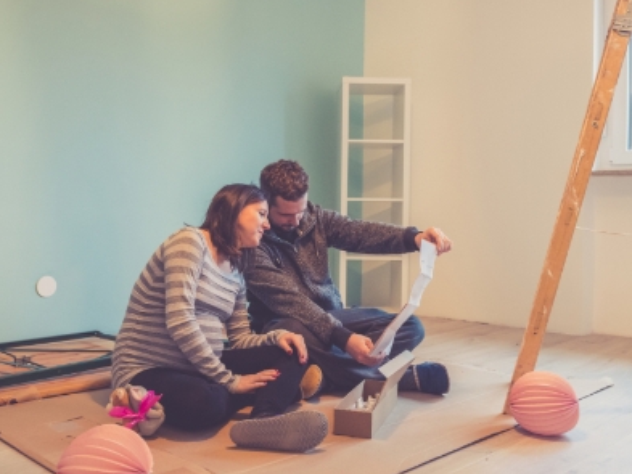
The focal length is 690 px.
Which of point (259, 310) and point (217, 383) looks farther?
point (259, 310)

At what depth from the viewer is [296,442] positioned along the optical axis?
1629mm

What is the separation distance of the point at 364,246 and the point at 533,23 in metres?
1.82

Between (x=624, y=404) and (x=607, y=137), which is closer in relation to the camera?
(x=624, y=404)

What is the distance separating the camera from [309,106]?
155 inches

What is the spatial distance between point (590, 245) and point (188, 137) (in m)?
2.02

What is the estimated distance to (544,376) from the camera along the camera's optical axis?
1.79m

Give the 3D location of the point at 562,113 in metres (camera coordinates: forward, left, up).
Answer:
(3.39, -1.19, 0.60)

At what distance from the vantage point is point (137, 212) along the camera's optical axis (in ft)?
10.4

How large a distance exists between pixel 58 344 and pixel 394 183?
2132 millimetres

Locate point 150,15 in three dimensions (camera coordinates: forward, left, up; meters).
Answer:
(3.19, 0.78, 1.04)

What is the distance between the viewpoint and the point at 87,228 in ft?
9.86

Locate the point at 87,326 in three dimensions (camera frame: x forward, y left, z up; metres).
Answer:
(3.04, 1.01, -0.40)

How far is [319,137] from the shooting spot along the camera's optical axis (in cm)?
400

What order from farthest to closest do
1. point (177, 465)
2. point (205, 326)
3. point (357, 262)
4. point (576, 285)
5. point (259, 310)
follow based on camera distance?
1. point (357, 262)
2. point (576, 285)
3. point (259, 310)
4. point (205, 326)
5. point (177, 465)

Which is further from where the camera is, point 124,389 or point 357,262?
point 357,262

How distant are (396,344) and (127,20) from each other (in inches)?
75.5

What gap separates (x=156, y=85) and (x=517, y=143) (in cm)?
183

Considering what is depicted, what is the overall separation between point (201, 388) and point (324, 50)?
2.69 metres

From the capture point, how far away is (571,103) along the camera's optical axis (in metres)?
3.36

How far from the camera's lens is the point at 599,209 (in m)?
3.37

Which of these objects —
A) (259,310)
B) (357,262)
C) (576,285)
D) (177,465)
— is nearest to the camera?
(177,465)

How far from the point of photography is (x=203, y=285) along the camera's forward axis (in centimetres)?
184
